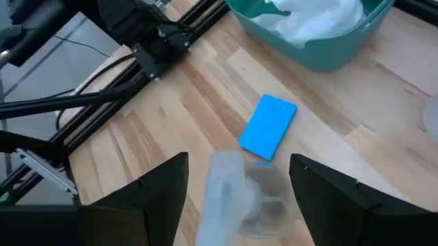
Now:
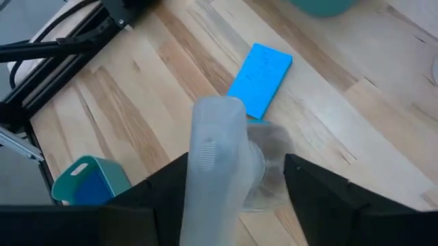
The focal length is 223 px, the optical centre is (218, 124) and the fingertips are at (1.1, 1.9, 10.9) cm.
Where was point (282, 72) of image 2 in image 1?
[288, 119]
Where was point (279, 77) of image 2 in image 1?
[285, 123]
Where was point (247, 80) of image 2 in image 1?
[257, 125]
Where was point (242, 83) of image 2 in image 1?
[253, 128]
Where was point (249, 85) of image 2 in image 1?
[260, 130]
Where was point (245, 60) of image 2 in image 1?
[256, 108]
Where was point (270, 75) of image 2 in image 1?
[277, 121]
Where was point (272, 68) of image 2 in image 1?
[279, 115]
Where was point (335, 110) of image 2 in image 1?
[337, 152]
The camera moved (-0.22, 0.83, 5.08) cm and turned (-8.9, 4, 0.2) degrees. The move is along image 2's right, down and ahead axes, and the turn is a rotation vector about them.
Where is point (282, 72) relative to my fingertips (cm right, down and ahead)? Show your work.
Same point in image 1: (288, 119)
Lens distortion: small
Corrected for the turn = (288, 119) rotated by (8.9, -4, -0.2) degrees = (272, 84)
Shift in y = 84 − 72 = 12 px
Pixels from centre = 84 − 124 = -40 px
Depth = (focal length × move down − pixels from centre × move ahead) ÷ shift = (223 × 0.83 − (-40) × 5.08) ÷ 12 = (185.09 − (-203.2)) ÷ 12 = 388.29 ÷ 12 = 32.4 cm
Right of the camera = (x − centre x) × depth ÷ focal length = (282 − 218) × 32.4 ÷ 223 = 9.3 cm
Down from the camera = (y − centre y) × depth ÷ focal length = (72 − 124) × 32.4 ÷ 223 = -7.6 cm
Offset = (right, down, depth) − fingertips = (9.3, -7.6, 32.4) − (1.1, 1.9, 10.9) = (8.2, -9.5, 21.5) cm
Between the fingers? no
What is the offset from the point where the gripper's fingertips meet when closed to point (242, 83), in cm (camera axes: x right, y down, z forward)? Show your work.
Same point in image 1: (253, 128)
Lens distortion: small
Corrected for the turn = (253, 128) rotated by (8.9, -4, -0.2) degrees = (237, 93)
Shift in y = 93 − 83 = 10 px
Pixels from centre = 93 − 124 = -31 px
Depth = (focal length × move down − pixels from centre × move ahead) ÷ shift = (223 × 0.83 − (-31) × 5.08) ÷ 10 = (185.09 − (-157.48)) ÷ 10 = 342.57 ÷ 10 = 34.3 cm
Right of the camera = (x − centre x) × depth ÷ focal length = (242 − 218) × 34.3 ÷ 223 = 3.7 cm
Down from the camera = (y − centre y) × depth ÷ focal length = (83 − 124) × 34.3 ÷ 223 = -6.3 cm
Offset = (right, down, depth) − fingertips = (3.7, -6.3, 34.3) − (1.1, 1.9, 10.9) = (2.6, -8.2, 23.4) cm
Between the fingers? no
